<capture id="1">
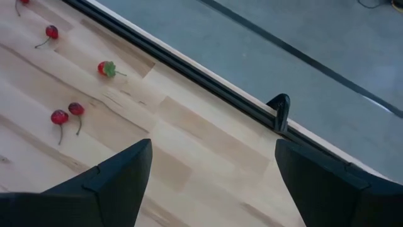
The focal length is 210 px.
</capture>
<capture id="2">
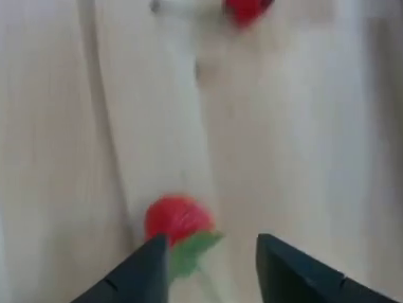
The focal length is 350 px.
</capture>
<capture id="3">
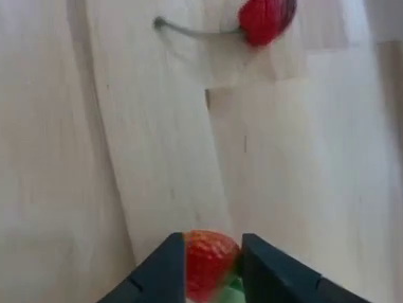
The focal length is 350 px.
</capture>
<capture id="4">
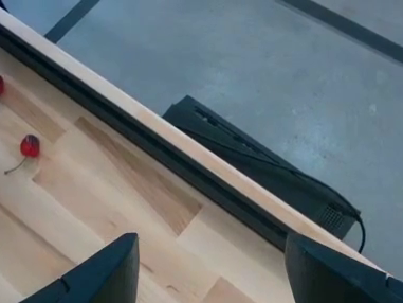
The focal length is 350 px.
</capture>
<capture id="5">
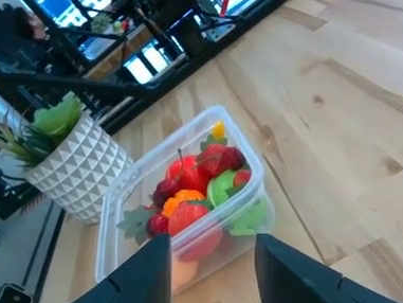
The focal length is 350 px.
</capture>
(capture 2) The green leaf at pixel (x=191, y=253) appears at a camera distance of 13.7 cm.
